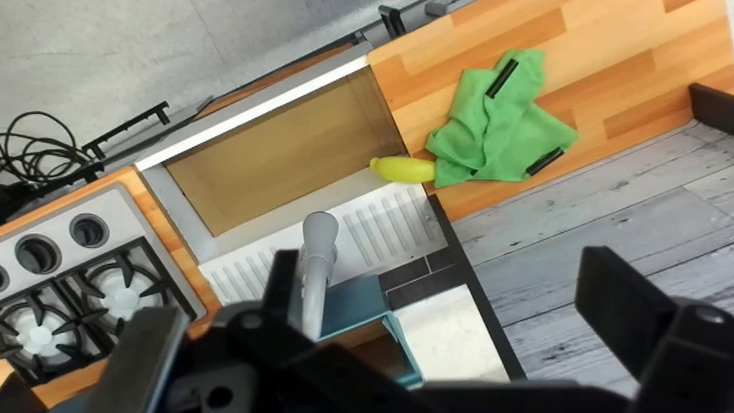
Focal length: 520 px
1. So how far is the surface at (728, 102) from the surface at (280, 171)? Answer in centimetres. Just the number.
56.2
2. What's the distance to the surface at (349, 32) from the camera position? Answer in centimetres. Just the number.
113.6
3. For the log: distance between the surface at (685, 335) and the surface at (265, 110)? Answer in centimetres. Just the number.
59.7
4. Distance of the surface at (51, 14) from the lens? Answer in centimetres. Just the number.
110.8
5. What's the distance from my viewpoint to the surface at (364, 296)? Answer in centimetres. Just the number.
62.0
6. How far is the surface at (728, 102) from where the picture was taken? Answer in centimetres. Just the number.
57.6
7. Compare the depth of the surface at (685, 335) and the surface at (280, 171); which is closer to the camera?
surface at (685, 335)
8. How far from the surface at (51, 14) is the surface at (364, 296)? Answer in centimetres. Just the number.
99.0
